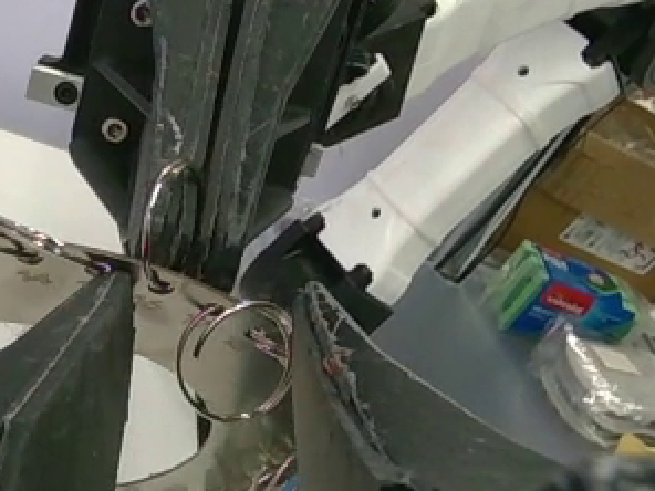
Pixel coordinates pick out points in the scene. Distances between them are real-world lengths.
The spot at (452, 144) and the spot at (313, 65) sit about 319 mm from each other.
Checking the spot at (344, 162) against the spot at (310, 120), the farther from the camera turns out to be the spot at (344, 162).
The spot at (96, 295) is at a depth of 128 mm.
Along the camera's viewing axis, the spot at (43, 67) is 225 mm out.
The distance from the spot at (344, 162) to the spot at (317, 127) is 659 mm.
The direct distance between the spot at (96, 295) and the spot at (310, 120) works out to 100 mm.
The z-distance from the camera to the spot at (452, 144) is 518 mm.
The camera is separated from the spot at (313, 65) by 209 mm.
